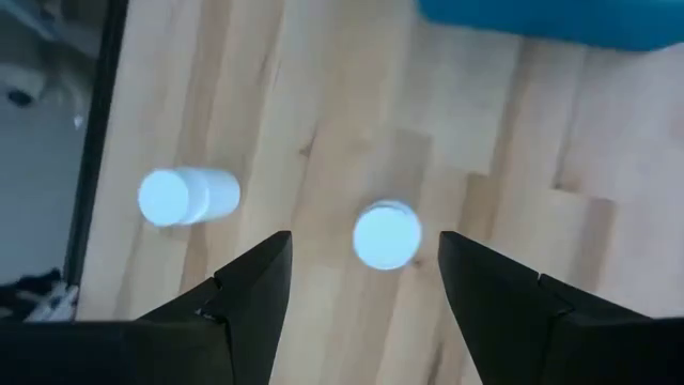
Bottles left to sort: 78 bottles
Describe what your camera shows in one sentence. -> Two white objects with round tops stand on a light wooden surface, with part of a blue object at the top and black gripper fingers at the bottom.
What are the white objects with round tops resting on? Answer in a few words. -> On a wooden surface
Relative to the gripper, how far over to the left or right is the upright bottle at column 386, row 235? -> right by 1.5 cm
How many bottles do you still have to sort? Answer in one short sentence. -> I still have 78 bottles to sort.
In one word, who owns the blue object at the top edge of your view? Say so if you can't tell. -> Unknown
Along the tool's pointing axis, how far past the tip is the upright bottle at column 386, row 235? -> ~7.7 cm
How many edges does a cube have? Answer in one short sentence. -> A cube has 12 edges.
